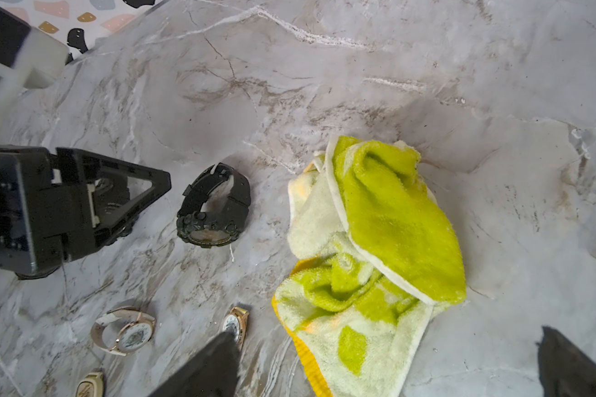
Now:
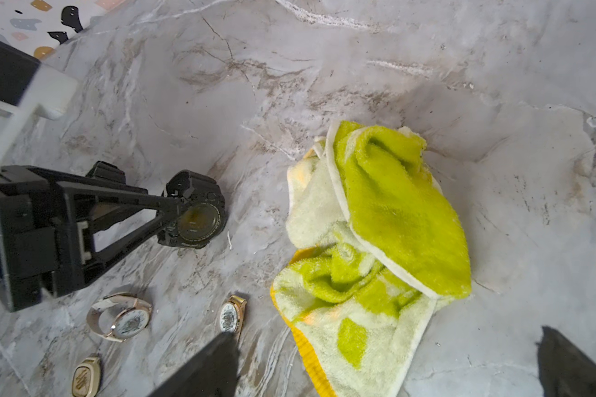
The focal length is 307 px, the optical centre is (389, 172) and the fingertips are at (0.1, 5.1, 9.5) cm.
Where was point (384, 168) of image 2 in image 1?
[381, 180]
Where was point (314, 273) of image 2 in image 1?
[315, 283]
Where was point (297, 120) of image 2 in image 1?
[297, 136]
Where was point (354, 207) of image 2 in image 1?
[352, 218]
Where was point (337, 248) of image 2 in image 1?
[337, 258]
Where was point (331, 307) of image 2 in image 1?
[332, 315]
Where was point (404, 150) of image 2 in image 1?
[399, 162]
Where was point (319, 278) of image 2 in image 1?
[319, 288]
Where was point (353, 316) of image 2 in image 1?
[353, 324]
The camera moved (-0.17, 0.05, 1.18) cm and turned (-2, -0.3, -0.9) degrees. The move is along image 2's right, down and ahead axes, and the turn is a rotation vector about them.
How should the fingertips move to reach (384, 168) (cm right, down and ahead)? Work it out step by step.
Match in image 1: (381, 180)
Lens distortion: small
Corrected for the turn = (381, 180) rotated by (2, 0.3, 0.9) degrees = (383, 169)
Disparity in x = 383 - 384 = -1 px, too small to triangulate
Depth by eye ~ 20.1 cm
Right of the camera = (x - centre x) * depth / focal length = (384 - 389) * 20.1 / 307 = -0.3 cm
Down from the camera = (y - centre y) * depth / focal length = (168 - 172) * 20.1 / 307 = -0.3 cm
Offset = (right, down, depth) - fingertips = (-0.3, -0.3, 20.1) - (0.1, 5.1, 9.5) = (-0.4, -5.4, 10.6) cm
Between the fingers? no
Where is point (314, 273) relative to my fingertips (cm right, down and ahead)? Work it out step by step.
Match in image 1: (315, 283)
Lens distortion: small
Corrected for the turn = (315, 283) rotated by (2, 0.3, 0.9) degrees = (316, 270)
Disparity in y = 270 - 273 = -3 px, too small to triangulate
Depth by eye ~ 25.5 cm
Right of the camera ~ -6.3 cm
Down from the camera ~ 7.8 cm
Offset = (right, down, depth) - fingertips = (-6.3, 7.8, 25.5) - (0.1, 5.1, 9.5) = (-6.4, 2.7, 16.0) cm
Between the fingers? no
